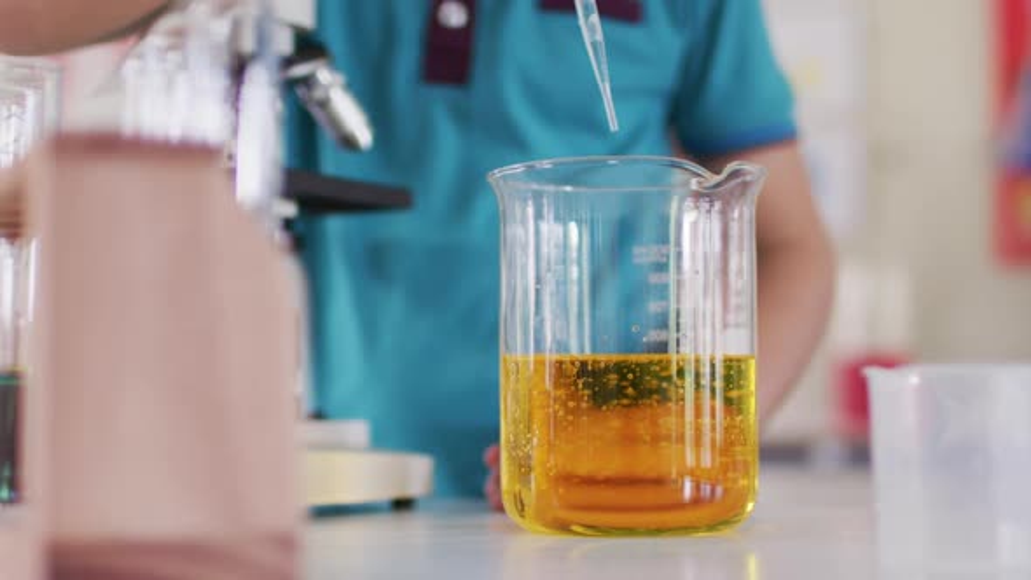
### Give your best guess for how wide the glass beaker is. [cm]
9.9 cm

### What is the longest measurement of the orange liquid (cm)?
9.8 cm

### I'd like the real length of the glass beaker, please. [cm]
14.7 cm

